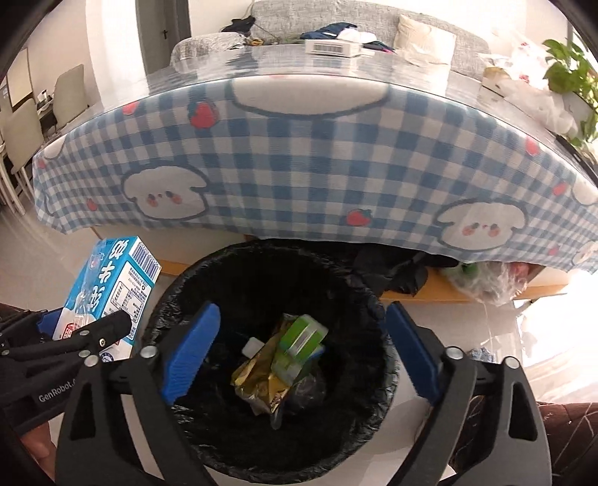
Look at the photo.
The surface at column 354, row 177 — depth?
around 6.8 inches

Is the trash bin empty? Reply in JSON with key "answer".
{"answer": "no"}

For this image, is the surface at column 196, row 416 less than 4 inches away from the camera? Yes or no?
no

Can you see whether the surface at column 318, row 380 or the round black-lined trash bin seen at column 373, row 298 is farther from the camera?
the surface at column 318, row 380

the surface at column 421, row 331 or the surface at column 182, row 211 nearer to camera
the surface at column 421, row 331

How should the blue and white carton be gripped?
Gently, by its sides, without crushing it.

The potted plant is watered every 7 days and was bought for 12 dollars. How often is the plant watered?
The plant is watered every 7 days.

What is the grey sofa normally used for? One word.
Sitting

